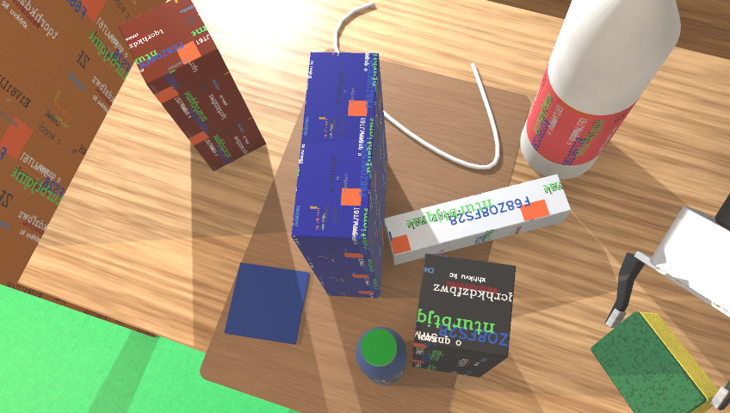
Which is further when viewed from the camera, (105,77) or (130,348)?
(130,348)

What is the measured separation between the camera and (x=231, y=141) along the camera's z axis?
0.706 metres

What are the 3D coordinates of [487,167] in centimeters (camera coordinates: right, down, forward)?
(13.9, -4.5, 71.5)

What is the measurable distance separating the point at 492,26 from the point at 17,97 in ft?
2.019

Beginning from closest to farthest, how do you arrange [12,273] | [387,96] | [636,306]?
1. [636,306]
2. [387,96]
3. [12,273]

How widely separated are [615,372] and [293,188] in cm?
38.8

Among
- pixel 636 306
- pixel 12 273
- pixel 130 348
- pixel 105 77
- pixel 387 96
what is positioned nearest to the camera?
pixel 636 306

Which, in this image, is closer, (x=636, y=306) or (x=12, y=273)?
(x=636, y=306)

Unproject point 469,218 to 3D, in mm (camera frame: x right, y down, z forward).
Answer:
(109, 13, 657)

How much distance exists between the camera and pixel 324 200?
0.476 meters

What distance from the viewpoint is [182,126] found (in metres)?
0.634

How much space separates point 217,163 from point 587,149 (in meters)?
0.407

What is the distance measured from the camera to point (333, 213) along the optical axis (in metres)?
0.472

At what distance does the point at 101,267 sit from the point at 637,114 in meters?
0.640

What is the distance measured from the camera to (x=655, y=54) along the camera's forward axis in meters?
0.485

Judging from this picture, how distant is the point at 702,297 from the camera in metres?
0.518

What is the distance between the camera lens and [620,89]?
0.519m

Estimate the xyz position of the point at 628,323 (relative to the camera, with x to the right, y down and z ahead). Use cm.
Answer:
(22.9, 10.1, 54.7)

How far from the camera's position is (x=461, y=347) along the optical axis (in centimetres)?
45.9

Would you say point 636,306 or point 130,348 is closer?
point 636,306

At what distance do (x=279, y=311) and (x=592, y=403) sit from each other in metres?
0.335

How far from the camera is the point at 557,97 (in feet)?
1.885

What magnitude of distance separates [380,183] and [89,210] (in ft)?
1.190
